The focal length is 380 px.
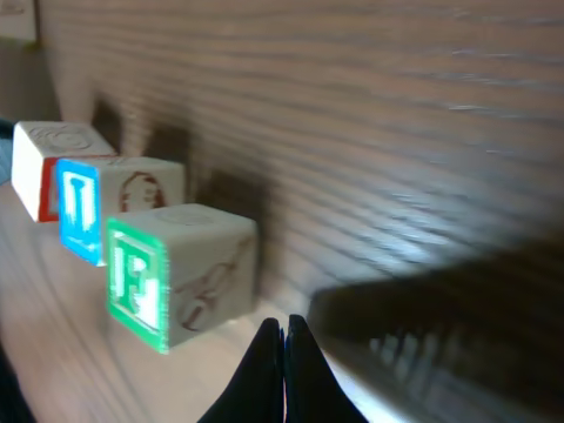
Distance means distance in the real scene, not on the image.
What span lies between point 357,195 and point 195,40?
0.072 m

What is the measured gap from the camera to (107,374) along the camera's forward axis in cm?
19.3

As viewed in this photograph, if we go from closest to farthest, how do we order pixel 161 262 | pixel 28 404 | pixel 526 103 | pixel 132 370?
pixel 526 103 < pixel 161 262 < pixel 132 370 < pixel 28 404

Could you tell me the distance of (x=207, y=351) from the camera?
5.21 inches

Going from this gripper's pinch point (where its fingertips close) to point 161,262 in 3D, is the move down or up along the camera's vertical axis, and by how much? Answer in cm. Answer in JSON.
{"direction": "up", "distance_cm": 2.3}

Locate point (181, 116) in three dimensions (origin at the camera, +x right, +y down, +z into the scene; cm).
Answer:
(-3.3, -3.1, 12.6)

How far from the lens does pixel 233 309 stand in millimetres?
108

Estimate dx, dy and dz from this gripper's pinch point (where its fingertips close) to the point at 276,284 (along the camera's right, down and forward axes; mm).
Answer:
(0, -14, 11)

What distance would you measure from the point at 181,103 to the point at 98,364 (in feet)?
0.503

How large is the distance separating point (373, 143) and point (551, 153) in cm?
3.2

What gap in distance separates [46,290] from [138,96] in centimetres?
16.8

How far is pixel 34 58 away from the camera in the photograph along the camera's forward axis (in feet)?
0.678

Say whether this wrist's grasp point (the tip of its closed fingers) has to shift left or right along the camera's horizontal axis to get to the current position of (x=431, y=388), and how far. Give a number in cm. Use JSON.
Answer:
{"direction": "right", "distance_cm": 3.3}

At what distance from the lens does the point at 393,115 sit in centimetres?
7.9

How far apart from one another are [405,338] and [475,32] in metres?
0.062

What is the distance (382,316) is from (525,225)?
1.39 inches

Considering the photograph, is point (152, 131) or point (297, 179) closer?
point (297, 179)

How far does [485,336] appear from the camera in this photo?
0.072m

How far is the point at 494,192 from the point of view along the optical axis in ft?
0.224

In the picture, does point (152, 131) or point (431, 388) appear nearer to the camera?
point (431, 388)

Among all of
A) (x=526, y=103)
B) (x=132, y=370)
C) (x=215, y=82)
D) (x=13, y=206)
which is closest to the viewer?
(x=526, y=103)

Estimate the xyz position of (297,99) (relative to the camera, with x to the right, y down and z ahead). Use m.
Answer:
(0.004, -0.028, 0.094)

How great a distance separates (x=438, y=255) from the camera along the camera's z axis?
7.6cm

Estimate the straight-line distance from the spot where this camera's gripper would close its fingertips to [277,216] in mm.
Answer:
34

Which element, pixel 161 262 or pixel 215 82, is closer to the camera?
pixel 161 262

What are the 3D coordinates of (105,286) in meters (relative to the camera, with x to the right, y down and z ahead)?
(-0.085, 0.036, 0.181)

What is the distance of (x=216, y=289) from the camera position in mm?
101
